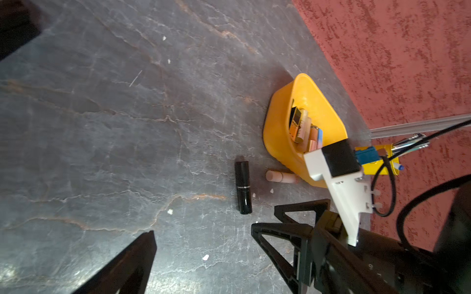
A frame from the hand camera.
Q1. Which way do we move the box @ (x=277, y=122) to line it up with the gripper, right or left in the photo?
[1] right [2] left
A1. [2] left

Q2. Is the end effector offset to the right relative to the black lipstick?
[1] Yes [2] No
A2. [2] No

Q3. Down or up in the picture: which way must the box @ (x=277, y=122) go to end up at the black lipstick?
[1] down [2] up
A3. [1] down

